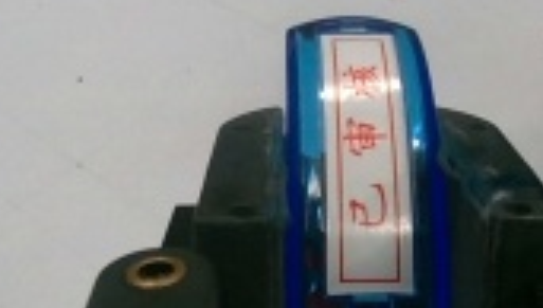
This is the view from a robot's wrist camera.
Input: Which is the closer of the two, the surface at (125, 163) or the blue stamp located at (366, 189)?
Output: I'd say the blue stamp located at (366, 189).
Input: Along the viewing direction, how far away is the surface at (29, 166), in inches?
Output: Estimated at 11.3 in.
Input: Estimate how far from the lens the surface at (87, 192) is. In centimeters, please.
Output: It's roughly 27.6 cm from the lens.
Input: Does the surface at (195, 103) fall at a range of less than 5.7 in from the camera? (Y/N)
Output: N
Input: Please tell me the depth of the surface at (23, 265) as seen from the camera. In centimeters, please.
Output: Estimated at 25.1 cm.
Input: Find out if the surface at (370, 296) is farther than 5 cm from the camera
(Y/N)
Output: Y
